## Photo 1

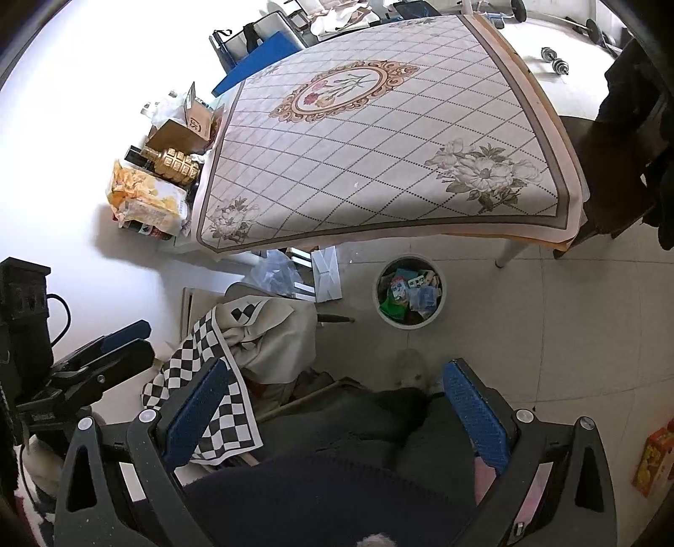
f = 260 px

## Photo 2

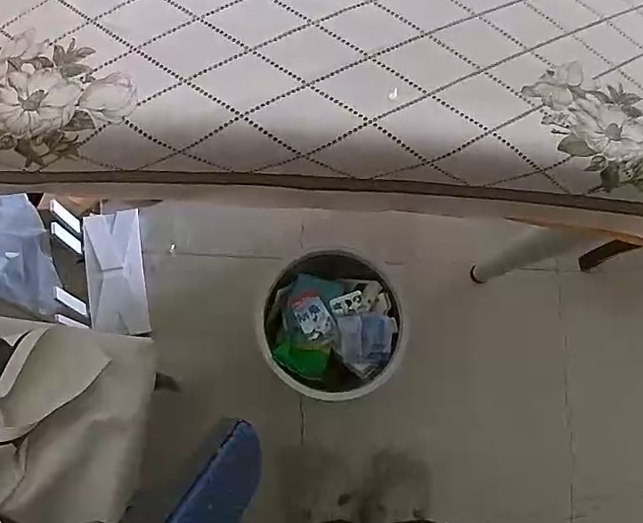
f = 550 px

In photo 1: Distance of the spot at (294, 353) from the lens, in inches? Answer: 30.5
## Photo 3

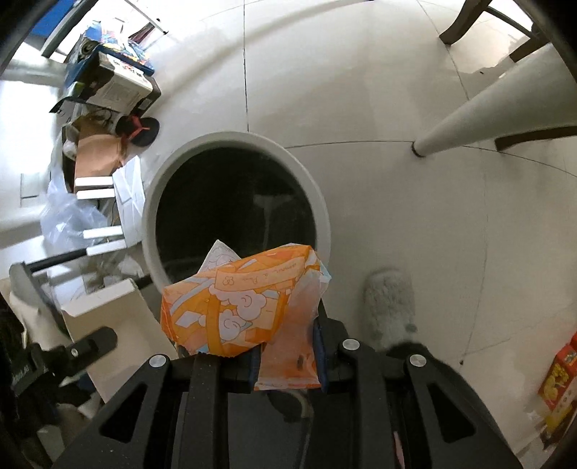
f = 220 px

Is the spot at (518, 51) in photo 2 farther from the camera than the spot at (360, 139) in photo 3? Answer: Yes.
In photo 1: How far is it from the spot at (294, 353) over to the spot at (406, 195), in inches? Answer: 22.7
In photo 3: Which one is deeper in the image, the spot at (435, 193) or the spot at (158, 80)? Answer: spot at (158, 80)
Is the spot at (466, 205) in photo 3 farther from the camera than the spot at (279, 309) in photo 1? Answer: No.
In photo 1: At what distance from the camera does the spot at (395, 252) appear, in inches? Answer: 44.8
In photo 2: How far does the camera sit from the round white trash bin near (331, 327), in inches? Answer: 34.0
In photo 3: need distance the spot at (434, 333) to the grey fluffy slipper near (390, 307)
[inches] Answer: 6.3
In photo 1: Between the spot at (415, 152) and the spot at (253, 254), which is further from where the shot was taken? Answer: spot at (253, 254)
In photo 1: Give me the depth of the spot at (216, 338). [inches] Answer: 28.1
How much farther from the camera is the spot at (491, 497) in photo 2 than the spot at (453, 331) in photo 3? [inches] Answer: 24.8
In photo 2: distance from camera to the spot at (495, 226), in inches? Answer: 47.9
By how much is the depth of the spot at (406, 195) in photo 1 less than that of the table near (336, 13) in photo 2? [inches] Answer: 3.1
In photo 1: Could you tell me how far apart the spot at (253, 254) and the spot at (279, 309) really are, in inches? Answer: 18.9
